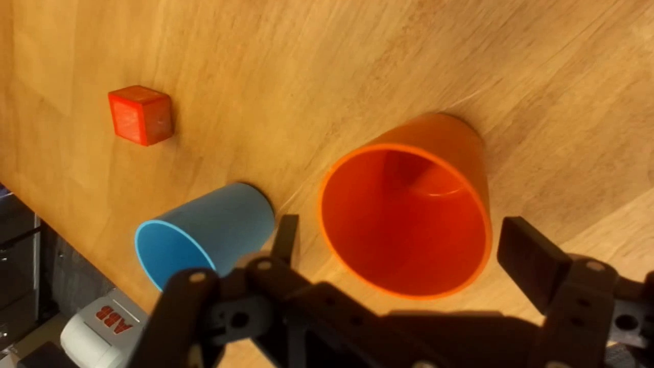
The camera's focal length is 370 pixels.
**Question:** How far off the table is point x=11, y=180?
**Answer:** Relative to the table, the height of point x=11, y=180 is 0 cm.

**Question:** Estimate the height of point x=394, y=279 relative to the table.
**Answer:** Relative to the table, the height of point x=394, y=279 is 8 cm.

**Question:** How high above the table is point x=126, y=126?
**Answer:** Measured up from the table, point x=126, y=126 is at 3 cm.

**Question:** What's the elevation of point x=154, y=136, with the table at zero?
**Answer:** Measured up from the table, point x=154, y=136 is at 2 cm.

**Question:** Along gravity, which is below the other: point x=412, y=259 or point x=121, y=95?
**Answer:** The one that's lower is point x=121, y=95.

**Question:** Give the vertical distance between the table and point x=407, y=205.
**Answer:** Point x=407, y=205 is 2 cm above the table.

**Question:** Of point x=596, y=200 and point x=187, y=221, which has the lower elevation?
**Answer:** The one that's lower is point x=596, y=200.

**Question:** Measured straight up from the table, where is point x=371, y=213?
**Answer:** Measured up from the table, point x=371, y=213 is at 5 cm.

